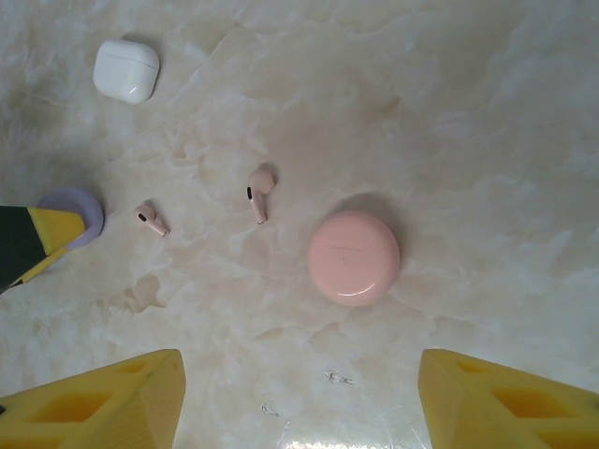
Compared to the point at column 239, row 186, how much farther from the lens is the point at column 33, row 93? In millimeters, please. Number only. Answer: 121
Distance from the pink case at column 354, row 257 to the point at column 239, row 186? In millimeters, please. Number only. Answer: 99
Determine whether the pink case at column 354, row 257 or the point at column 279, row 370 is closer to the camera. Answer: pink case at column 354, row 257
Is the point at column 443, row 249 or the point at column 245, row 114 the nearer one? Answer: point at column 443, row 249
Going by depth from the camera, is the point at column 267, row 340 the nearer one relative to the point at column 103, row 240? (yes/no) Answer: Yes
